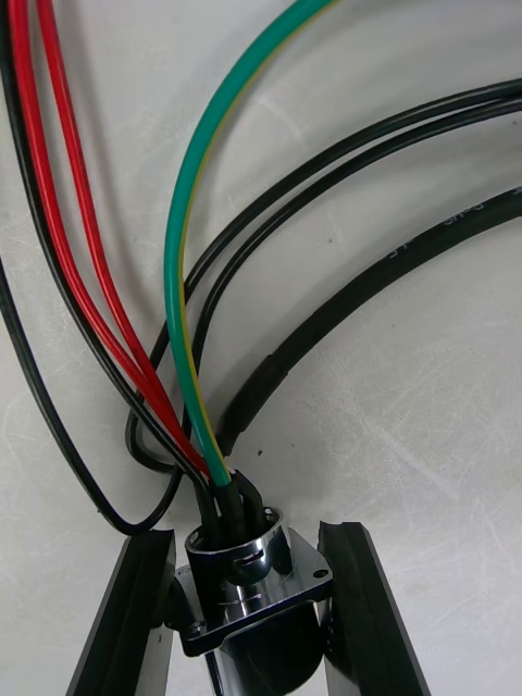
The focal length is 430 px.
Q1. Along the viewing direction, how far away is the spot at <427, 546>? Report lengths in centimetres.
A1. Approximately 11.4 centimetres.

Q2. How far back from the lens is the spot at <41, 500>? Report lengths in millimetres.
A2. Approximately 99 millimetres.

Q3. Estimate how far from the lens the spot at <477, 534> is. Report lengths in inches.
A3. Approximately 4.5 inches.

